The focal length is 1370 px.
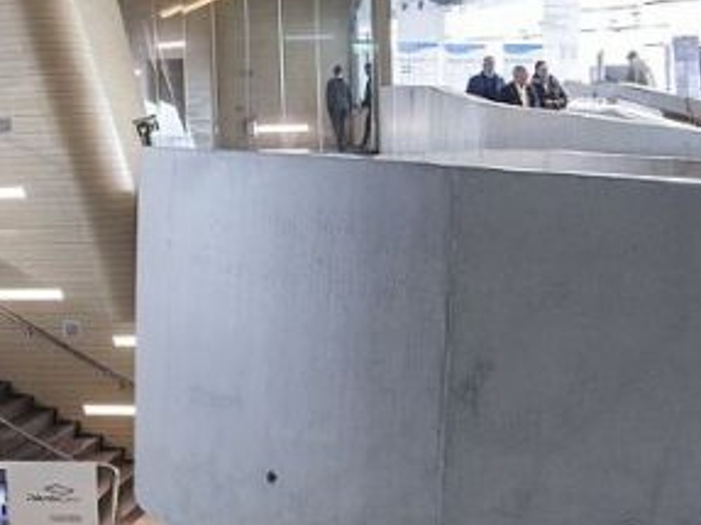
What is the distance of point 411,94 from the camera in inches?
747

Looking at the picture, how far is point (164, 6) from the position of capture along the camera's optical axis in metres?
31.6

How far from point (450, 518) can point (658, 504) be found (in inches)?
32.9

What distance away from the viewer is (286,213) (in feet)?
19.9

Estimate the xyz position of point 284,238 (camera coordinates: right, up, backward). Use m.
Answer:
(-0.29, 0.11, -6.08)

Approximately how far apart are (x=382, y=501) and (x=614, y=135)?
24.0 ft

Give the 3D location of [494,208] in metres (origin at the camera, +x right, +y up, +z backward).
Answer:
(0.57, 0.21, -5.47)

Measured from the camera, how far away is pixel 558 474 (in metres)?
5.49

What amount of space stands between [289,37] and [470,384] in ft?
74.6

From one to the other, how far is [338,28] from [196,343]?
20600mm

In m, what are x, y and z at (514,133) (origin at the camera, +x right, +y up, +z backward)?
(1.73, 1.37, -14.64)

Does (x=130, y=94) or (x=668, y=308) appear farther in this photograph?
(x=130, y=94)

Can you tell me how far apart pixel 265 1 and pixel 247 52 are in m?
1.14

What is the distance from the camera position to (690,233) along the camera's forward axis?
17.3 feet

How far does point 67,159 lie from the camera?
17.0 metres

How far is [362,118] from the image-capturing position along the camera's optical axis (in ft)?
84.4

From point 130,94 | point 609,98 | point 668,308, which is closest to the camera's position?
point 668,308

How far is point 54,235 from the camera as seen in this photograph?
17.3m

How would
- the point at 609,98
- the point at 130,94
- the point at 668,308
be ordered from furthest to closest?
the point at 609,98
the point at 130,94
the point at 668,308

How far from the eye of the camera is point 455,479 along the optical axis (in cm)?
561

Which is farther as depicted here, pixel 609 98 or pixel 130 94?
pixel 609 98

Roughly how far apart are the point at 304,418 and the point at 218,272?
91 cm
